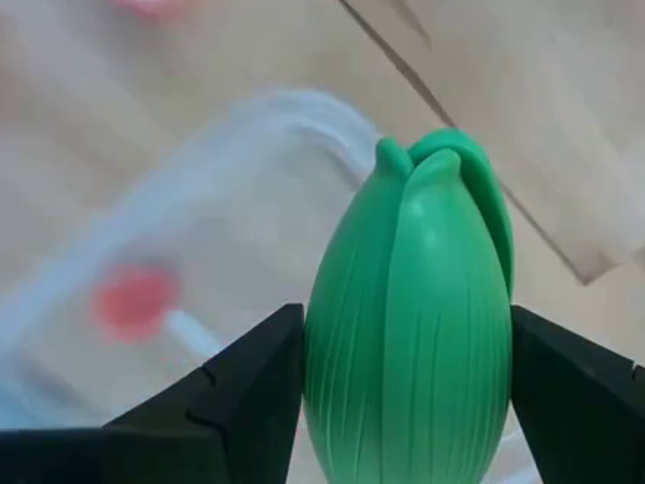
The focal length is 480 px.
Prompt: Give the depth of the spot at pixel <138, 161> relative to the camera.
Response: Approx. 22.2 centimetres

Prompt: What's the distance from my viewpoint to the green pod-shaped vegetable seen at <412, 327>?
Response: Approx. 8.4 centimetres

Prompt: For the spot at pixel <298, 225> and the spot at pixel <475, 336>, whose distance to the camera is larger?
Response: The spot at pixel <298, 225>

